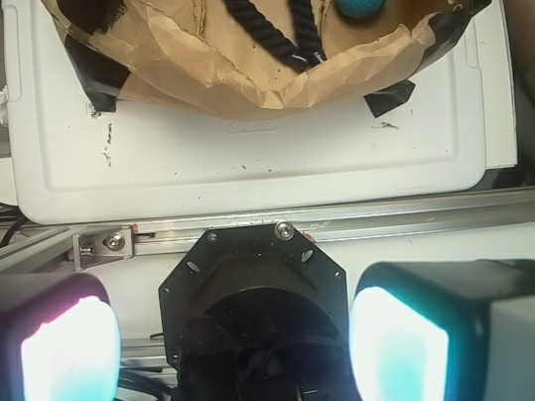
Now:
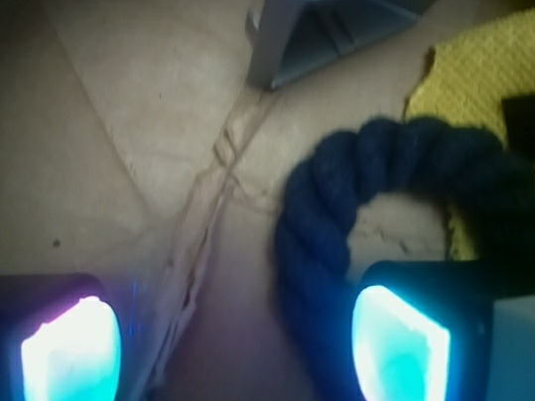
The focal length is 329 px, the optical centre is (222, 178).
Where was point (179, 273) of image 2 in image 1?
[196, 10]
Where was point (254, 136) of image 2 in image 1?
out of view
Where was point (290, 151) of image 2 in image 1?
out of view
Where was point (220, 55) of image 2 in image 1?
out of view
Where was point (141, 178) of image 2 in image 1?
out of view
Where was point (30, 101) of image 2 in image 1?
out of view
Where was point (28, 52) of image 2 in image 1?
out of view
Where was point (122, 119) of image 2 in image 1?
out of view
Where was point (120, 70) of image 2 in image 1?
out of view
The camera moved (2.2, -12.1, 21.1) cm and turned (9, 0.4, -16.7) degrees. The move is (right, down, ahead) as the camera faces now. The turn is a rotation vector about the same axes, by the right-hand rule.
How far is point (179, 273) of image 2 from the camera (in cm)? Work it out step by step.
Same point in image 1: (196, 10)
Lens distortion: small
Without the rotation = (196, 10) rotated by (-9, -0.4, 16.7) degrees = (235, 69)
Shift in y = 69 - 273 = -204 px
Pixels from centre = 69 - 178 = -109 px
Depth = (focal length * move down - pixels from centre * move ahead) / shift = (329 * (-12.1) - (-109) * 21.1) / (-204) = (-3980.9 - (-2299.9)) / (-204) = -1681 / (-204) = 8.2 cm
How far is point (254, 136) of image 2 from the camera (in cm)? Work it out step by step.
Same point in image 1: out of view, so can't triangulate
Estimated depth: about 8.5 cm
